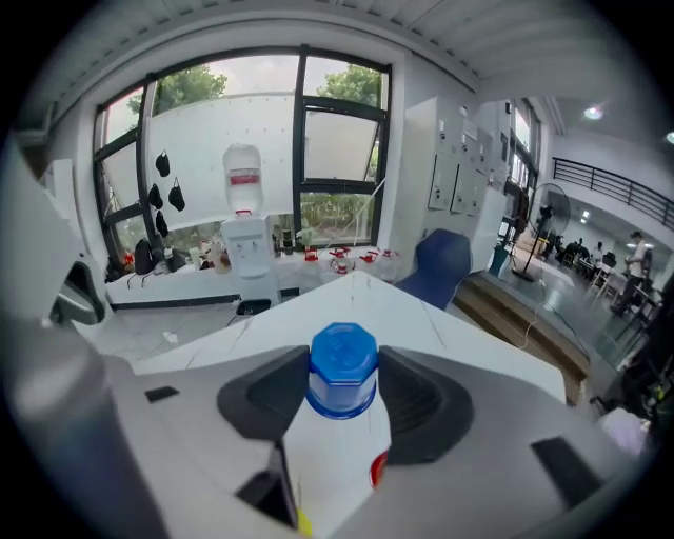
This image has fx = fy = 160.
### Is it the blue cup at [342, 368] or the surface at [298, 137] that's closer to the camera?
The blue cup at [342, 368].

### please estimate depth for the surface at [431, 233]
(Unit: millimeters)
1203 mm.

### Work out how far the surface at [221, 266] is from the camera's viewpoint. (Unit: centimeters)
122.8 cm.

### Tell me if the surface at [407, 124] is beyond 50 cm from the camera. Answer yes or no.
Yes.

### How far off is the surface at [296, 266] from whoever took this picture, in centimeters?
148.8 cm.

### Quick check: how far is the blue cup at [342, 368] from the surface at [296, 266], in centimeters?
146.7 cm.

